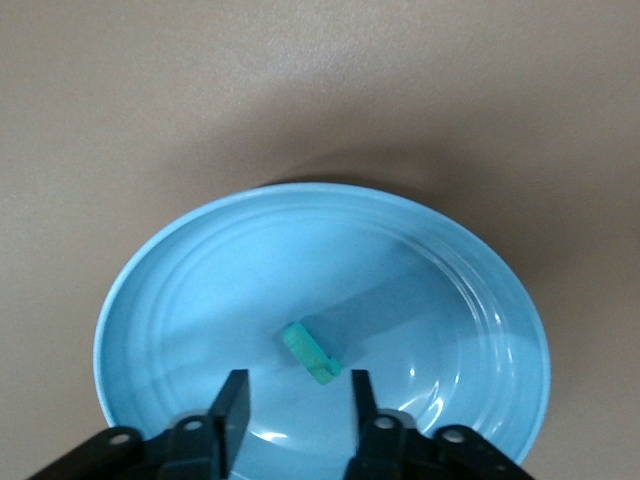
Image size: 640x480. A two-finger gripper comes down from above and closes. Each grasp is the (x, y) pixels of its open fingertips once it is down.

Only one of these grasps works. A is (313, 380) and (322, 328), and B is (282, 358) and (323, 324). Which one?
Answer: B

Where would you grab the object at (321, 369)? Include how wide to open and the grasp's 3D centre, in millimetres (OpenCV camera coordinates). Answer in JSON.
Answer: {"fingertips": [[287, 368], [336, 330]], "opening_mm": 33, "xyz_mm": [-6, 50, 183]}

